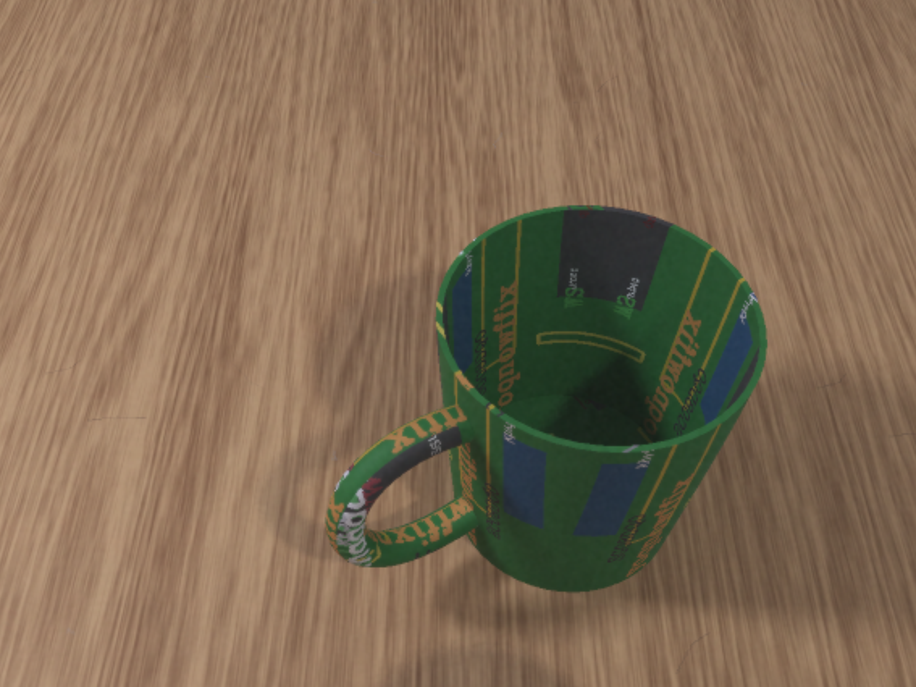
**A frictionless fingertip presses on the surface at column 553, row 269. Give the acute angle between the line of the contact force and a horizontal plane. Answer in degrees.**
approx. 4 degrees

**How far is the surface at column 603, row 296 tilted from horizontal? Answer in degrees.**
approx. 85 degrees

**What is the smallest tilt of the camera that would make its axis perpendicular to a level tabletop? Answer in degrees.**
approx. 40 degrees

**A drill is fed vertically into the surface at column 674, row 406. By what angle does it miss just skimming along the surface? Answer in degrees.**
approx. 5 degrees

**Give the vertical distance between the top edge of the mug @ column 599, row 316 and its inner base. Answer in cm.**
approx. 7.4 cm

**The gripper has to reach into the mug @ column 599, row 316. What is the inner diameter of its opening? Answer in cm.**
approx. 7.7 cm

